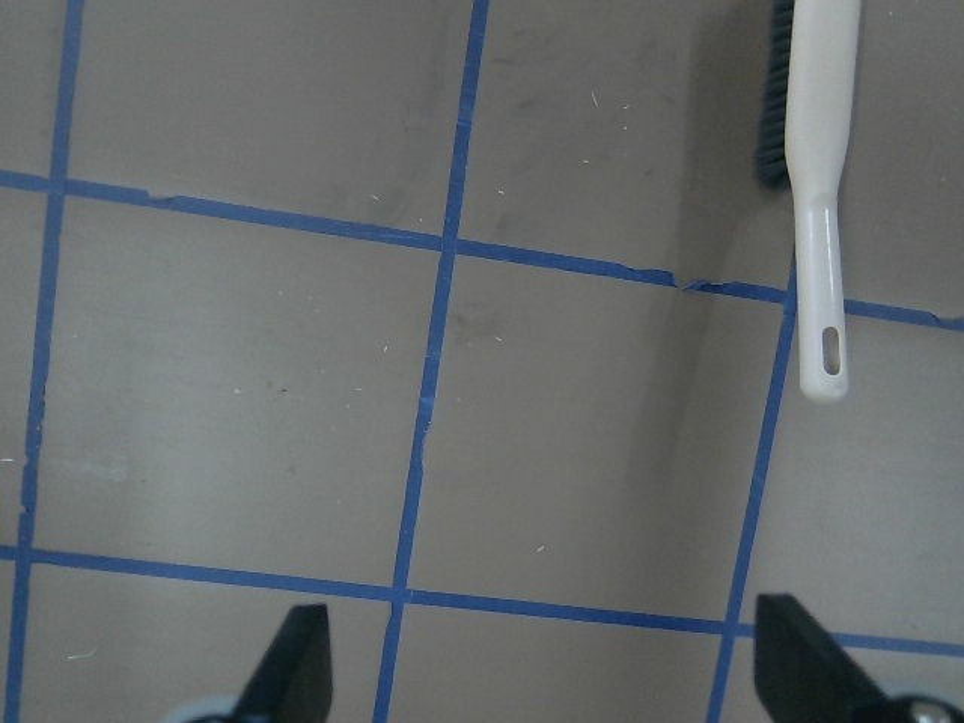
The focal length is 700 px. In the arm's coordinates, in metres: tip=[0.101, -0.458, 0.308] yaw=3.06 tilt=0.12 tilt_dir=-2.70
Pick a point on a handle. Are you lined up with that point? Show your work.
Handle: at (821, 330)
Going straight down, the gripper lands at: (459, 431)
Offset right in the image ≈ 0.201 m
Offset up in the image ≈ 0.062 m
Image right, in the arm's axes = (cos(yaw), sin(yaw)) = (cos(3.06), sin(3.06)) = (-0.997, 0.082)
Image up, in the arm's axes = (-sin(yaw), cos(yaw)) = (-0.082, -0.997)
Move = offset right × image right + offset up × image up = 0.201 × (-0.997, 0.082) + 0.062 × (-0.082, -0.997) = (-0.205, -0.045) m
New position = tip + move = (0.101, -0.458) + (-0.205, -0.045) = (-0.104, -0.503) m
Distance to move = √((-0.205)² + (-0.045)²) = 0.210 m
Lined up (within 0.02 m)? 0.210 ≥ 0.02, so no
